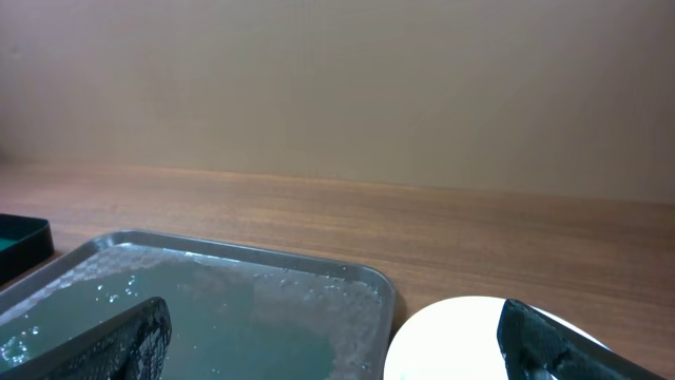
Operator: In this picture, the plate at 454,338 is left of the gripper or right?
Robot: Right
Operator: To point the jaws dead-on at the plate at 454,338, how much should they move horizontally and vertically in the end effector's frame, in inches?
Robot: Right: 4.1in, then down: 6.8in
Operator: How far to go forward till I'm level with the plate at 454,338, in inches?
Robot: Approximately 5.8in
